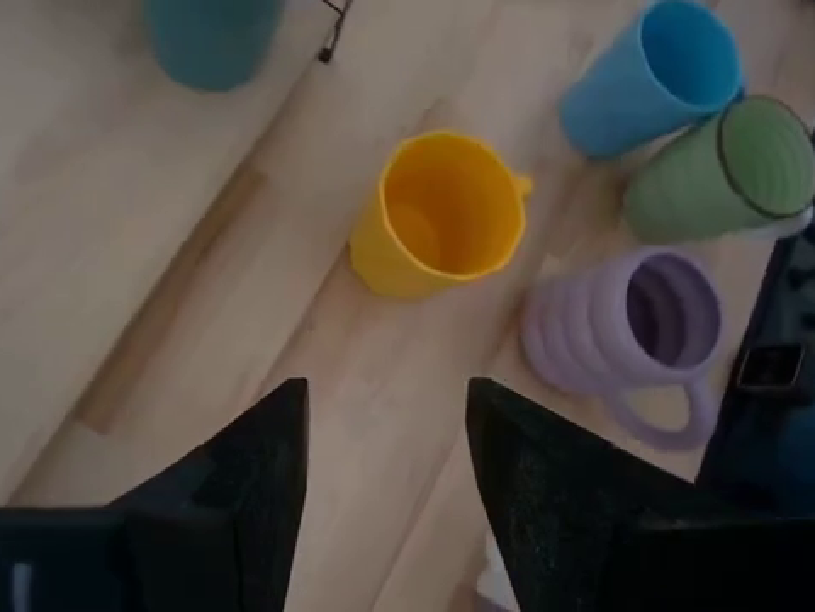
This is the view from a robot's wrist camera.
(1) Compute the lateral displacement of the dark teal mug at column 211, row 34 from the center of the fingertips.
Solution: Left by 8.1 cm
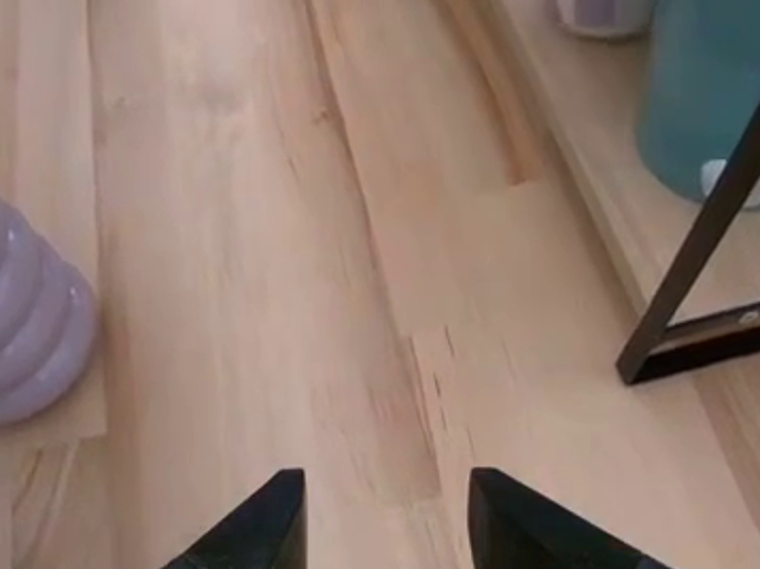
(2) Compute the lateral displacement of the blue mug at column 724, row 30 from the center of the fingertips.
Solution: Right by 10.9 cm
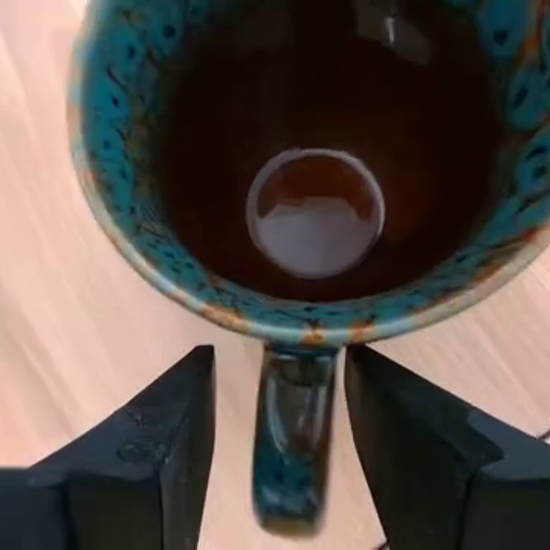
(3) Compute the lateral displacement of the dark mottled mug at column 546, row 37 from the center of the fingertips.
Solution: Right by 4.4 cm
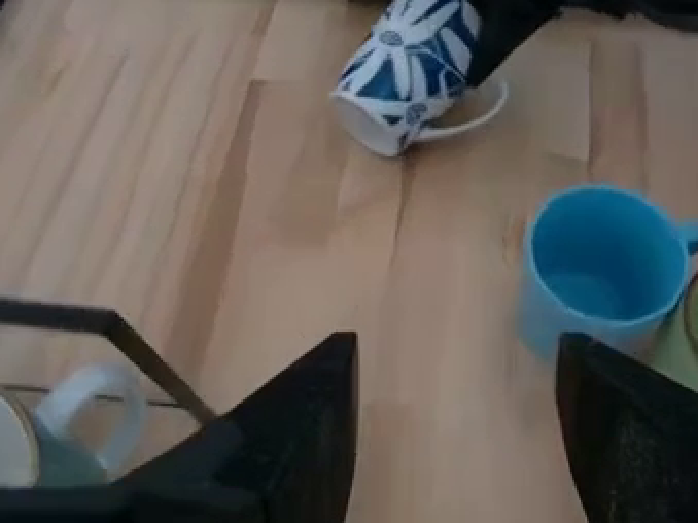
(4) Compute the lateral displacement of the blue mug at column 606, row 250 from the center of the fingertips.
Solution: Right by 11.5 cm
